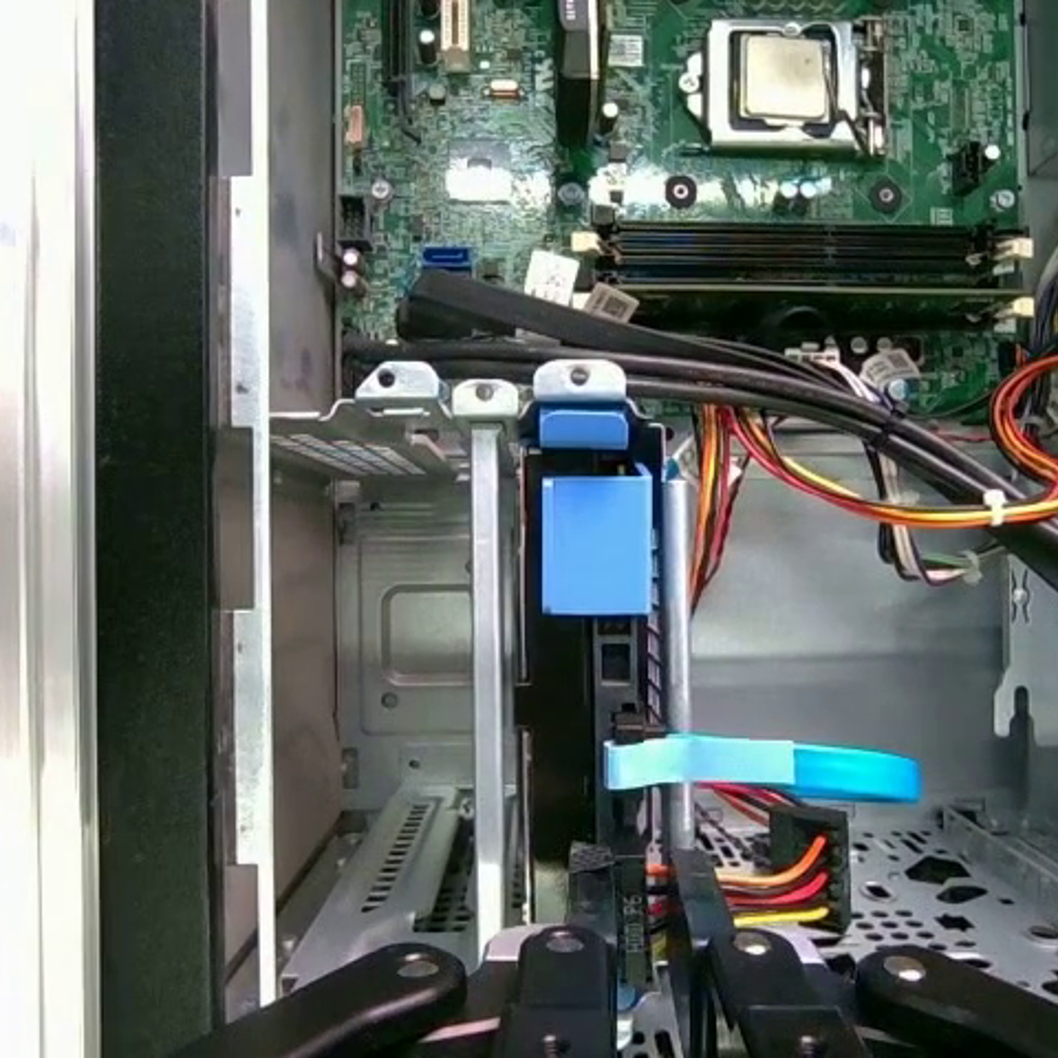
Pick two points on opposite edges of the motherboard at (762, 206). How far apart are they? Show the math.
Real span ≈ 24.1 cm
Endpoints: (340, 206), (1021, 206)
Apparent span = 1021 − 340 = 681 px
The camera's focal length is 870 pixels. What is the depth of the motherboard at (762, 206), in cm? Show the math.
Depth = focal length × real span ÷ apparent span = 870 × 24.1 ÷ 681 = 30.8 cm
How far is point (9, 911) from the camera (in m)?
0.310
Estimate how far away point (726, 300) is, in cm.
27.9
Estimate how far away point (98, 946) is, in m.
0.142
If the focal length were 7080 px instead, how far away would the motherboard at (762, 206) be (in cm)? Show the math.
Depth = focal length × real span ÷ apparent span = 7080 × 24.1 ÷ 681 = 250.6 cm
